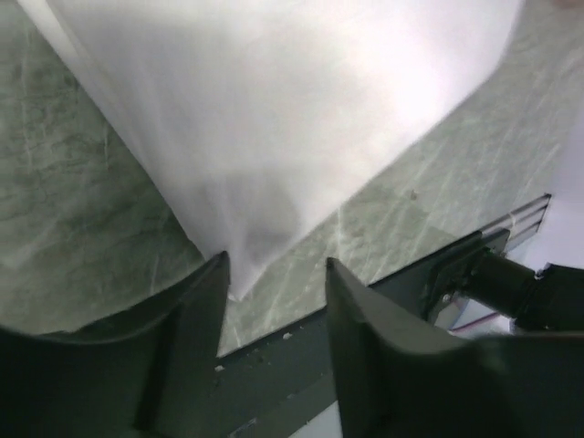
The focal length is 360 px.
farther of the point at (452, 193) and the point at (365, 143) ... The point at (452, 193)
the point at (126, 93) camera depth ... 5 in
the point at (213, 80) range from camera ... 6 in
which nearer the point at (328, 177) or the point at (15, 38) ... The point at (15, 38)
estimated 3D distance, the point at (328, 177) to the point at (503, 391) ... 7 in
